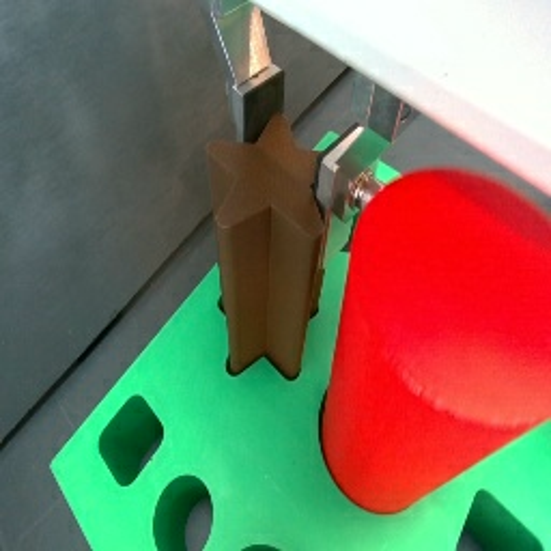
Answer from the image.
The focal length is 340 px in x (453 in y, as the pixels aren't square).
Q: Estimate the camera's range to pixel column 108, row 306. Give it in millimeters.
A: Approximately 247 millimeters.
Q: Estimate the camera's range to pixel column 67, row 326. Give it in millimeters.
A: Approximately 232 millimeters.
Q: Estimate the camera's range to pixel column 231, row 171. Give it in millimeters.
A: Approximately 132 millimeters.
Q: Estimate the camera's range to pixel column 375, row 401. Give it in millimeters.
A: Approximately 80 millimeters.
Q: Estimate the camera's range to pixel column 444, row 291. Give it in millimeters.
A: Approximately 71 millimeters.
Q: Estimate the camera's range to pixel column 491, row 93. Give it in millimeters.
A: Approximately 61 millimeters.
